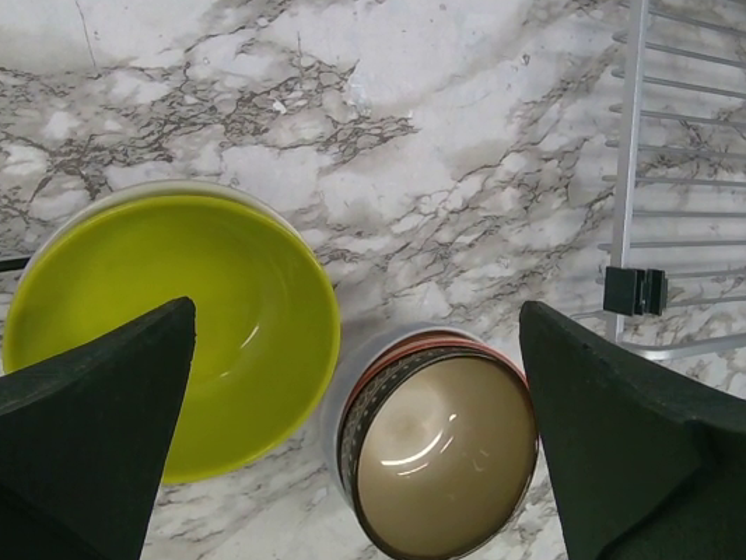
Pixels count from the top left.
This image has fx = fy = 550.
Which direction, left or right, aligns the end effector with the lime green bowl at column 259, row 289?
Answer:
I'd say left.
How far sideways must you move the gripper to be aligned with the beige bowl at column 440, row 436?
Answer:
Around 0.043 metres right.
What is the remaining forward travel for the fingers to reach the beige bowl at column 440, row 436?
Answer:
It's 0.043 metres.
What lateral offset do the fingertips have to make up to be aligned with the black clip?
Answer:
About 0.167 metres right, I think.
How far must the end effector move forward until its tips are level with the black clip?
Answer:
About 0.118 metres along the axis.
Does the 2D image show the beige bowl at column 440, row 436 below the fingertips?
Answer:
Yes.
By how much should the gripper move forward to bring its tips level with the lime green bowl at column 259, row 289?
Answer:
Estimated 0.058 metres.
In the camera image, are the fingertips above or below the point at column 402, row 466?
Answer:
In the camera image, the fingertips are above the point at column 402, row 466.
